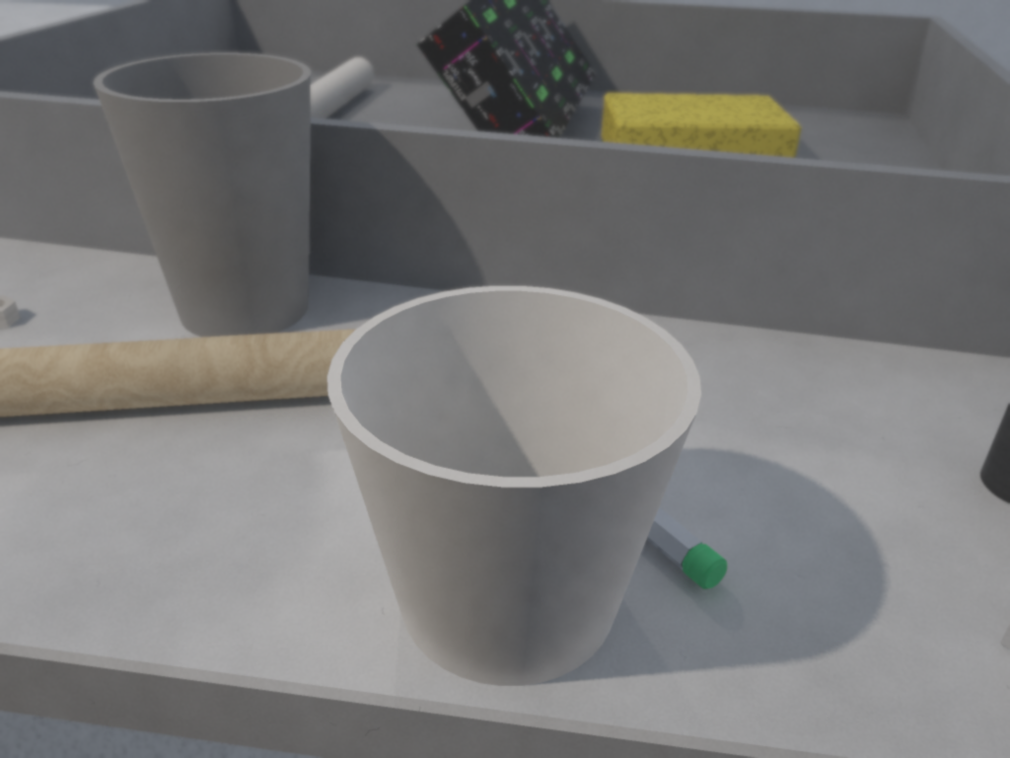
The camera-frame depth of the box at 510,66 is 50 centimetres.
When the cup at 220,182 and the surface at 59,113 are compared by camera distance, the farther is the surface at 59,113.
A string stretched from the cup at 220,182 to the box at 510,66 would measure 25 centimetres.
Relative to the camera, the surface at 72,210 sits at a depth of 42 centimetres.
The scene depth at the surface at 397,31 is 73 centimetres.
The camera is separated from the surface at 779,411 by 32 centimetres.
